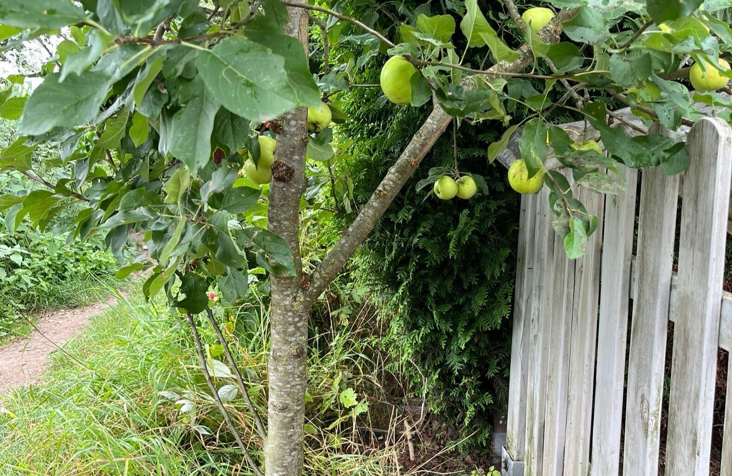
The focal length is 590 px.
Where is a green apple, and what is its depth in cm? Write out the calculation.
Location: (397, 80)
Edge pixels: (396, 56), (397, 103)
Apparent size = √((397 − 396)² + (103 − 56)²) = 47 px
Real size ≈ 7.3 cm
Depth = focal length × real size ÷ apparent size = 590 × 7.3 ÷ 47 = 91.6 cm
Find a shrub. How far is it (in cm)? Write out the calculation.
Location: (436, 262)
Edge pixels: (375, 69), (483, 446)
Apparent size = √((483 − 375)² + (446 − 69)²) = 392 px
Real size ≈ 112.1 cm
Depth = focal length × real size ÷ apparent size = 590 × 112.1 ÷ 392 = 168.7 cm
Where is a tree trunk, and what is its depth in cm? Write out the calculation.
Location: (286, 293)
Edge pixels: (283, 472), (293, 11)
Apparent size = √((293 − 283)² + (472 − 11)²) = 461 px
Real size ≈ 90.4 cm
Depth = focal length × real size ÷ apparent size = 590 × 90.4 ÷ 461 = 115.7 cm
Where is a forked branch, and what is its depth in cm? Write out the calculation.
Location: (409, 167)
Edge pixels: (303, 296), (574, 9)
Apparent size = √((574 − 303)² + (296 − 9)²) = 395 px
Real size ≈ 77.7 cm
Depth = focal length × real size ÷ apparent size = 590 × 77.7 ÷ 395 = 116.1 cm
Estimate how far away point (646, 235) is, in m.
1.09
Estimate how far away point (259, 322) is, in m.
2.22
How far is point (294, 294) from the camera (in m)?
1.15
